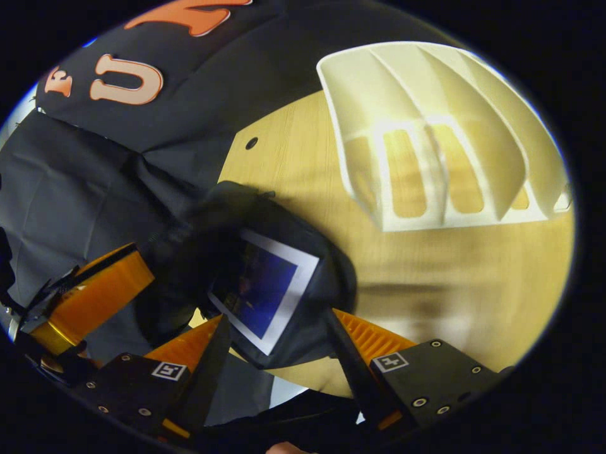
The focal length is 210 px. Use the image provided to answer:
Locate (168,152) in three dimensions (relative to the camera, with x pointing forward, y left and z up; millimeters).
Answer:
(687, 572, 384)

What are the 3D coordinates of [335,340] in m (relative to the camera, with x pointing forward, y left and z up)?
(0.115, -0.025, -0.086)

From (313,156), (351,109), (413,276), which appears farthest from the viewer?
(313,156)

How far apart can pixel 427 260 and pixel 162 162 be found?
3.314 ft

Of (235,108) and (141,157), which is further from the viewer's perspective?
(141,157)

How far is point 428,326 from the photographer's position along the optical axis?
174 millimetres

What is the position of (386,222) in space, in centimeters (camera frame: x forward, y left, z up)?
(25.0, -10.9, 0.7)

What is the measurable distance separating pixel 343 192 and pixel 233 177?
0.372 metres

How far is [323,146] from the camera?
0.369m

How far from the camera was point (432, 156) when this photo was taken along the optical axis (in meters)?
0.232

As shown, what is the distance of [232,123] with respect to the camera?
0.595 m

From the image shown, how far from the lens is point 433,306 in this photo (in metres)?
0.180

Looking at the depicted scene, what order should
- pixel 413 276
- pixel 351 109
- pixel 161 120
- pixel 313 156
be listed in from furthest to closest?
pixel 161 120 → pixel 313 156 → pixel 351 109 → pixel 413 276

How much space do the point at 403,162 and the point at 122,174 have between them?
99.2 centimetres

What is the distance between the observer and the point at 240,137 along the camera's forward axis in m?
0.624

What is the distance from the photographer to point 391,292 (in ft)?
0.714

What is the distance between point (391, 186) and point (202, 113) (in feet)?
2.058

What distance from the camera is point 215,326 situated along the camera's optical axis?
112 millimetres

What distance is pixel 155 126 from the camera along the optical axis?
52.1cm

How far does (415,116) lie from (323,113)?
227 millimetres

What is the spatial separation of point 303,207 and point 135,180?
2.662ft

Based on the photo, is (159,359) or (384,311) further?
(384,311)
